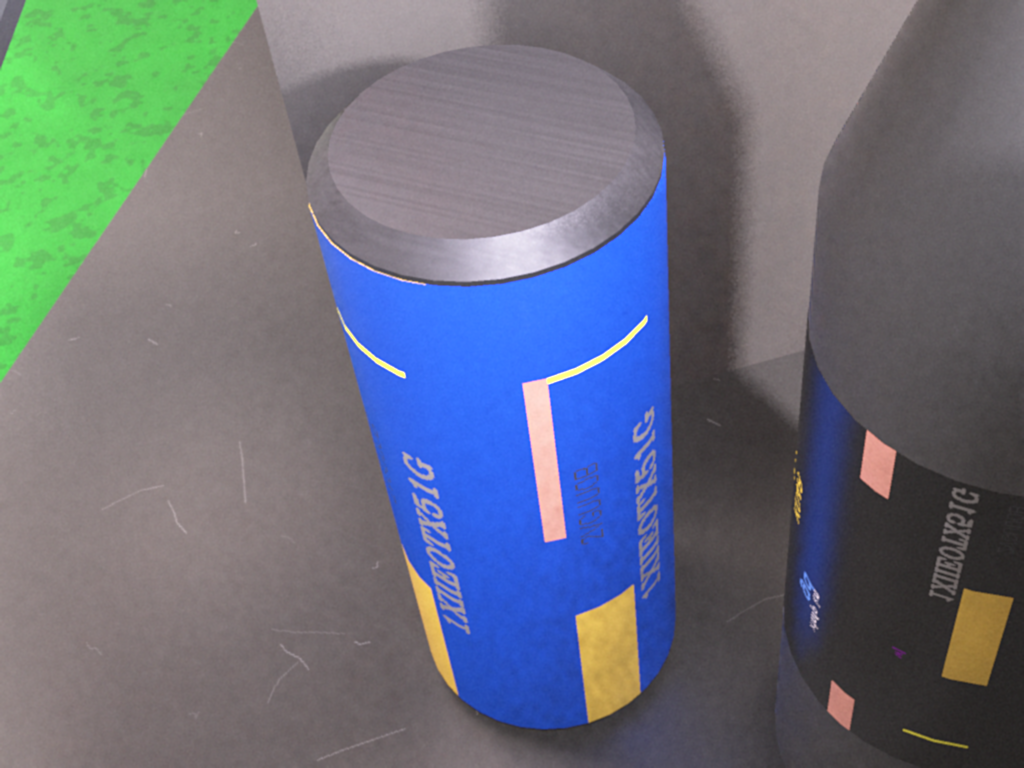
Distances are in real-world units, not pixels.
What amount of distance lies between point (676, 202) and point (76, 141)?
0.225 metres

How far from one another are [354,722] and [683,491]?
0.092 metres

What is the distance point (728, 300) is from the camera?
32.6 cm

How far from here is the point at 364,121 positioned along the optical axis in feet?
0.675

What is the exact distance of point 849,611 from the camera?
21.1 centimetres

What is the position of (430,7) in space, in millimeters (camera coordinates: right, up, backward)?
(-15, 68, -250)

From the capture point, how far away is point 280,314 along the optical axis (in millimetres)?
374

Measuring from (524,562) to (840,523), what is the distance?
5.8 cm

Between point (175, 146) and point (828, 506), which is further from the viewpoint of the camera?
point (175, 146)

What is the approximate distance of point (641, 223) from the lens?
19.4cm

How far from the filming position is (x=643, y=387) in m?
0.218

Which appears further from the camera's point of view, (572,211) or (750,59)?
(750,59)

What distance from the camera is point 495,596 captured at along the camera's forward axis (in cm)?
24.4

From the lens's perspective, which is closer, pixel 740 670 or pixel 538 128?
pixel 538 128

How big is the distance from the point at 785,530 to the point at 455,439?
0.123 metres

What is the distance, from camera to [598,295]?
19.5 centimetres

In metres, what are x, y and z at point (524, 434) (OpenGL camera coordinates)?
(0.002, -0.008, -0.210)

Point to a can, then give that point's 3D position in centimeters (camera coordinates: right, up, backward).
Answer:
(514,366), at (0.0, 0.3, -19.9)
